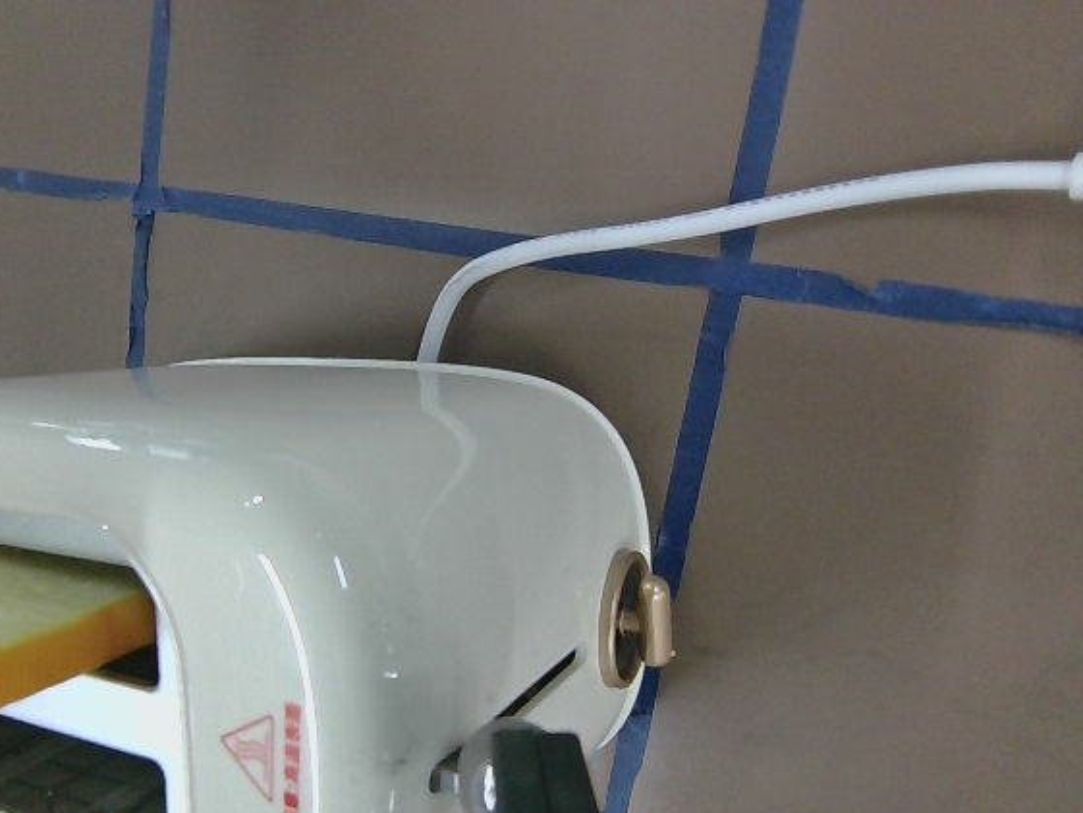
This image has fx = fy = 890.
Q1. I'd like the distance from the camera to the brass-coloured knob seen at (634,618).
Options: 0.136 meters | 0.250 meters | 0.459 meters | 0.074 meters
A1. 0.250 meters

Q2. What is the true length of the brass-coloured knob seen at (634,618), not its size in pixels?
Options: 0.037 meters | 0.067 meters
A2. 0.037 meters

